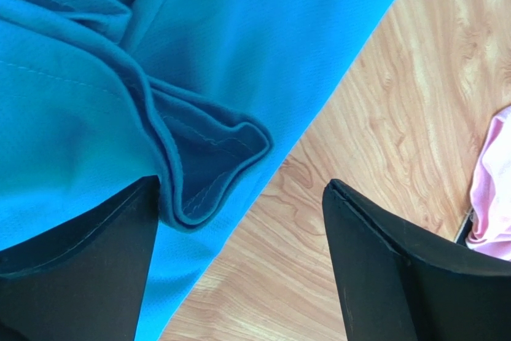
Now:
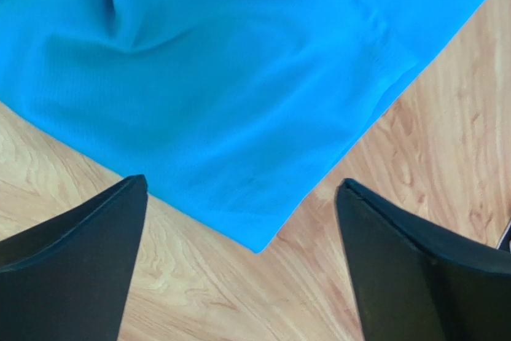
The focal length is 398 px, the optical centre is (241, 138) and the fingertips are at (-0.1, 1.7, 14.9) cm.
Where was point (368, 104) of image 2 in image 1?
[248, 183]
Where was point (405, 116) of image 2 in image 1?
[299, 171]
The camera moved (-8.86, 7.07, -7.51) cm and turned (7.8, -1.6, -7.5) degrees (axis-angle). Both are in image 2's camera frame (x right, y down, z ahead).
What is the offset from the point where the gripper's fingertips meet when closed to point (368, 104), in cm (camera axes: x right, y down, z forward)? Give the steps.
Match in image 1: (248, 183)
Lens distortion: small
Corrected for the turn = (248, 183) rotated by (-7.8, 1.6, 7.5) degrees = (250, 240)
Shift in y = 240 − 104 = 136 px
Pixels from centre = 240 − 138 = 102 px
Depth = (focal length × move down − pixels from centre × move ahead) ÷ shift = (398 × 7.07 − 102 × (-7.51)) ÷ 136 = (2813.86 − (-766.02)) ÷ 136 = 3579.88 ÷ 136 = 26.3 cm
Right of the camera = (x − centre x) × depth ÷ focal length = (368 − 241) × 26.3 ÷ 398 = 8.4 cm
Down from the camera = (y − centre y) × depth ÷ focal length = (104 − 138) × 26.3 ÷ 398 = -2.2 cm
Offset = (right, down, depth) − fingertips = (8.4, -2.2, 26.3) − (-0.1, 1.7, 14.9) = (8.5, -3.9, 11.4) cm
Between the fingers? no
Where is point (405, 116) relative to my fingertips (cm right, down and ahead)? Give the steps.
Match in image 1: (299, 171)
Lens distortion: small
Corrected for the turn = (299, 171) rotated by (-7.8, 1.6, 7.5) degrees = (303, 235)
Shift in y = 235 − 116 = 119 px
Pixels from centre = 235 − 138 = 97 px
Depth = (focal length × move down − pixels from centre × move ahead) ÷ shift = (398 × 7.07 − 97 × (-7.51)) ÷ 119 = (2813.86 − (-728.47)) ÷ 119 = 3542.33 ÷ 119 = 29.8 cm
Right of the camera = (x − centre x) × depth ÷ focal length = (405 − 241) × 29.8 ÷ 398 = 12.3 cm
Down from the camera = (y − centre y) × depth ÷ focal length = (116 − 138) × 29.8 ÷ 398 = -1.6 cm
Offset = (right, down, depth) − fingertips = (12.3, -1.6, 29.8) − (-0.1, 1.7, 14.9) = (12.4, -3.3, 14.9) cm
Between the fingers? no
